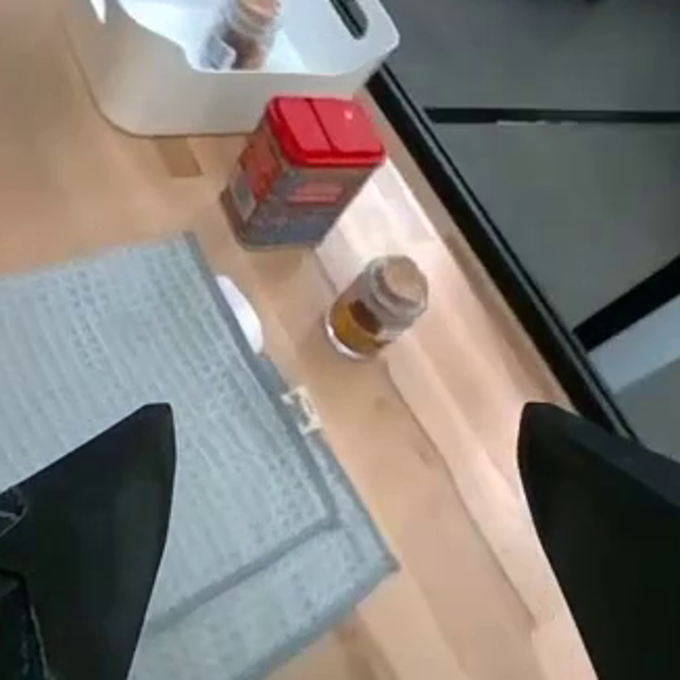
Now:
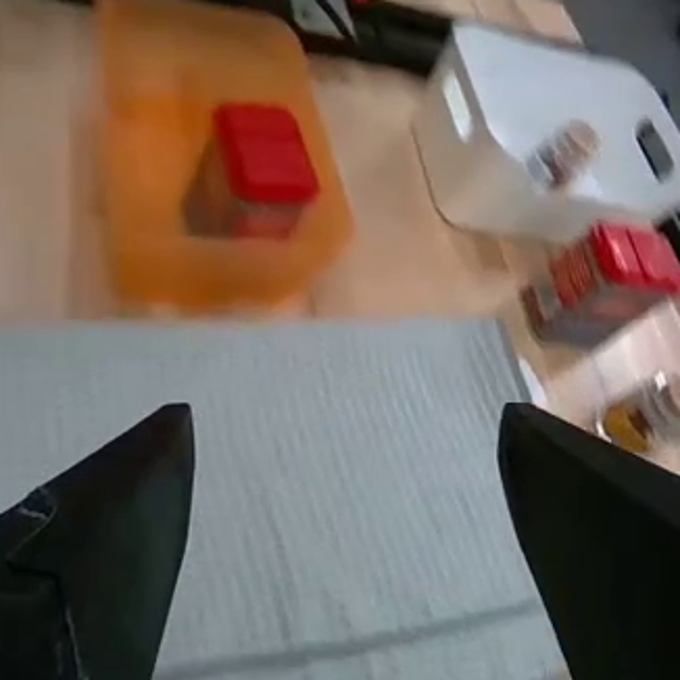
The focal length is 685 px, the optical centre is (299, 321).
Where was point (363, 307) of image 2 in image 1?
[11, 256]
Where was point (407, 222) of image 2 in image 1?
[64, 138]
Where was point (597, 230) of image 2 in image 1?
[273, 107]
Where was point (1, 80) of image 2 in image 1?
out of view
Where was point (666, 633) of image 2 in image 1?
on the gripper
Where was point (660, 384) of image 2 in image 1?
[374, 270]
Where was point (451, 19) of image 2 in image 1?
out of view
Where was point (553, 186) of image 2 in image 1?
[237, 64]
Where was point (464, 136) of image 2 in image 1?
[102, 19]
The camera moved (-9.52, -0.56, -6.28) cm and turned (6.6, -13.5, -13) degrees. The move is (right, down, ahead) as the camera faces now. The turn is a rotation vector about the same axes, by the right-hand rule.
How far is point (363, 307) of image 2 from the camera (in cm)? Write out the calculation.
Match in image 1: (11, 256)
Lens distortion: small
With the camera's turn undone = (11, 256) rotated by (-6.6, 13.5, 13) degrees = (199, 295)
Parallax in x = 199 − 363 = -164 px
Pixels from centre = 199 − 299 = -100 px
Depth = (focal length × move right − pixels from centre × move ahead) / parallax = (685 × (-9.52) − (-100) × (-6.28)) / (-164) = (-6521.2 − 628) / (-164) = -7149.2 / (-164) = 43.6 cm
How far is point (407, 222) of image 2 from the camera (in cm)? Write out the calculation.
Match in image 1: (64, 138)
Lens distortion: small
With the camera's turn undone = (64, 138) rotated by (-6.6, 13.5, 13) degrees = (271, 199)
Parallax in x = 271 − 407 = -136 px
Pixels from centre = 271 − 299 = -28 px
Depth = (focal length × move right − pixels from centre × move ahead) / parallax = (685 × (-9.52) − (-28) × (-6.28)) / (-136) = (-6521.2 − 175.84) / (-136) = -6697.04 / (-136) = 49.2 cm
